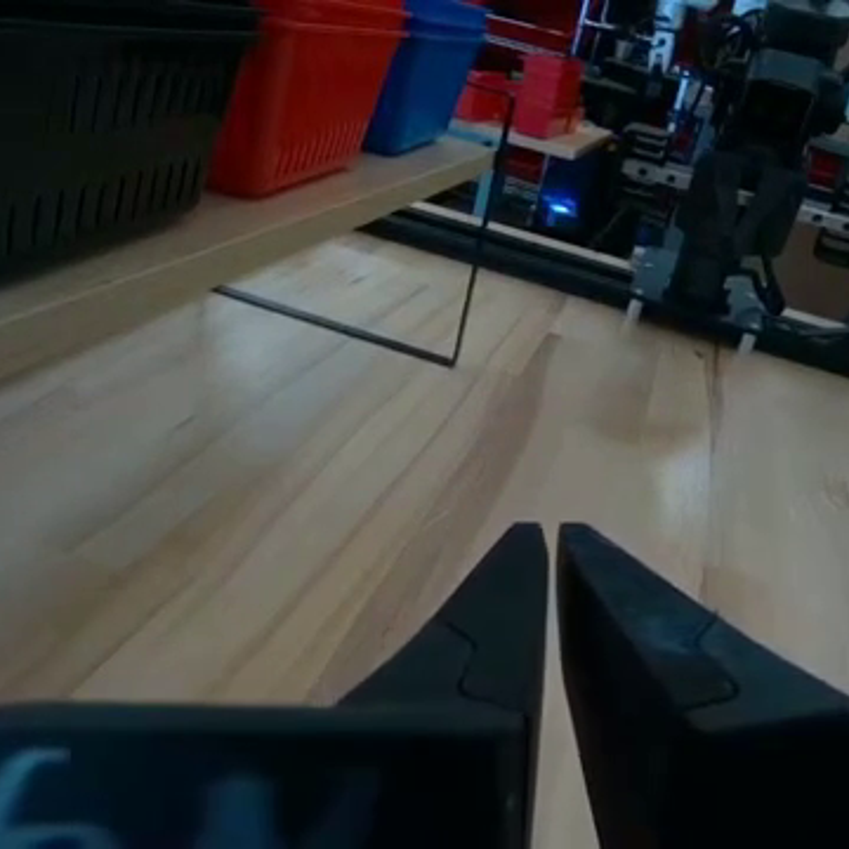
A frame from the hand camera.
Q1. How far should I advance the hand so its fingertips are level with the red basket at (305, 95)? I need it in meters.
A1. 0.185 meters more.

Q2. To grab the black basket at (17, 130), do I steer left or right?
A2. Left, that's it.

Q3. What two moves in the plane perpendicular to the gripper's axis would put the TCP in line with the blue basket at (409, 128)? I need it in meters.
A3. You'd move 0.052 meters left and 0.068 meters up.

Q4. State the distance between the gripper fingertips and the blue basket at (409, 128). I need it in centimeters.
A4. 32.4 centimeters away.

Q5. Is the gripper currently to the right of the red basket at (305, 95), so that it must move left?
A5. Yes

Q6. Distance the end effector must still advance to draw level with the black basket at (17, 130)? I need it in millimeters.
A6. 65 millimeters in the pointing direction.

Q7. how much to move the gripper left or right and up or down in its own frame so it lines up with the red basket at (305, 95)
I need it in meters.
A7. Move 0.074 meters left and 0.075 meters up.

